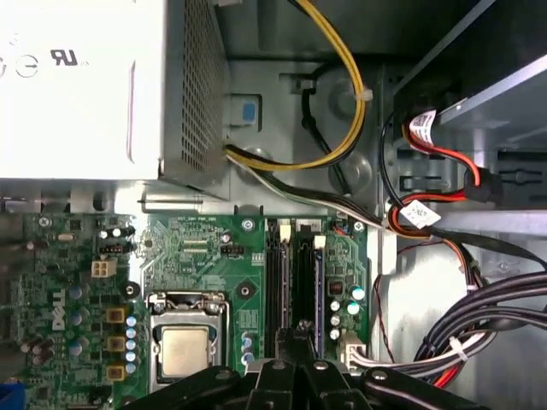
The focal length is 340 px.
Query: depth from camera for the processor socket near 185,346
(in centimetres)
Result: 21.5 centimetres
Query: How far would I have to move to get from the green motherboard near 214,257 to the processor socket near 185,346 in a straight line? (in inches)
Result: 2.3 inches
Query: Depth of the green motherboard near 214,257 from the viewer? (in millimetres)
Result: 223 millimetres
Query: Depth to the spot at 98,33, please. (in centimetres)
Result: 8.1 centimetres
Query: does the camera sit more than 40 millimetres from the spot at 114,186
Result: yes
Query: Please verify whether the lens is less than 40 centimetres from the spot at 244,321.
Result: yes
